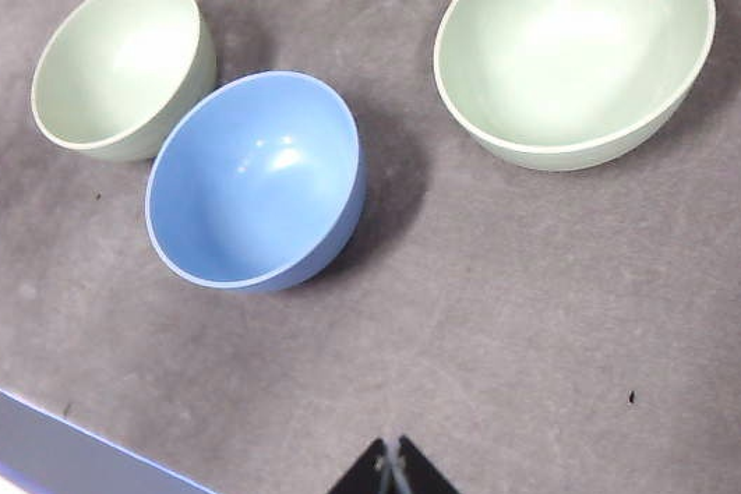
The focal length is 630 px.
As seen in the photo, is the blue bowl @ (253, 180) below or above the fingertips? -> Above.
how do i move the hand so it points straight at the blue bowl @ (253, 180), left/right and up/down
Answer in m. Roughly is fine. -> 0.09m to the left, 0.02m up.
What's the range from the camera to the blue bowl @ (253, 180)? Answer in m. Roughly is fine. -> 0.42m.
